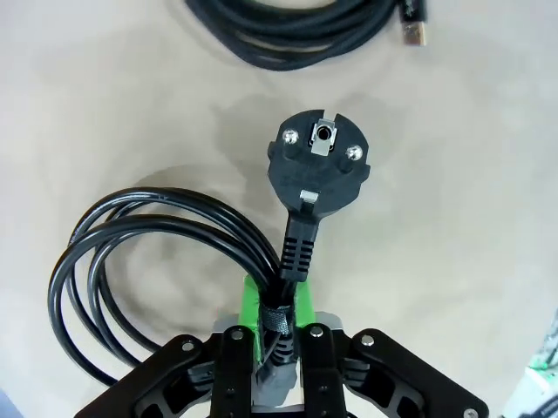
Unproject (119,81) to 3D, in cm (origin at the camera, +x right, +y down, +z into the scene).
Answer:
(-8.0, -6.7, 13.6)

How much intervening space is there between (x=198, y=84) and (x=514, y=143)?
19.5 centimetres

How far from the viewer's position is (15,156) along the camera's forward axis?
5.56 inches

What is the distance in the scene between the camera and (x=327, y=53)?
131mm

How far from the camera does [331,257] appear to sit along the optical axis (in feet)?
0.583

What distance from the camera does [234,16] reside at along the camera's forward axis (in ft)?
0.379

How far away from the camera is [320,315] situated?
0.386 feet

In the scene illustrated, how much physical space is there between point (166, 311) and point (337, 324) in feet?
0.383

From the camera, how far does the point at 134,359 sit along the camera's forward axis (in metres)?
0.176

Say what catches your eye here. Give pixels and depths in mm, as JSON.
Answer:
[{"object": "round power plug", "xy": [318, 160], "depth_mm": 110}]

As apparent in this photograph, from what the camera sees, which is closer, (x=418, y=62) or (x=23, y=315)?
(x=418, y=62)

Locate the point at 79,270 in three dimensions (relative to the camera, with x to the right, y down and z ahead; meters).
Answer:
(-0.122, 0.035, 0.167)

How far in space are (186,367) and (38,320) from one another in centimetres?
18.0

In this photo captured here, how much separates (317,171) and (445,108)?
0.328 feet

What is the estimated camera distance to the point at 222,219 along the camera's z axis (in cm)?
13.2

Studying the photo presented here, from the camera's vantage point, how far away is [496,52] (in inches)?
5.58

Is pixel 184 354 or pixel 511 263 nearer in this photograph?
pixel 184 354

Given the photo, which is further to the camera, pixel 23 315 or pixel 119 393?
pixel 23 315
